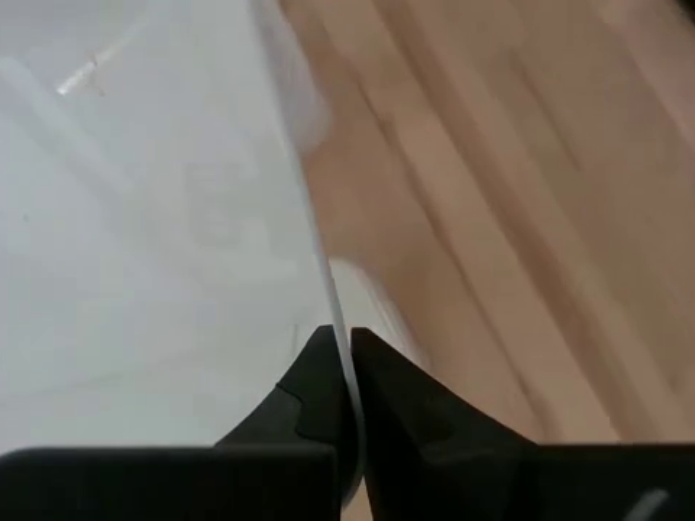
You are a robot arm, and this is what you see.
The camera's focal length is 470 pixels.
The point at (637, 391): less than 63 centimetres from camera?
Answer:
Yes
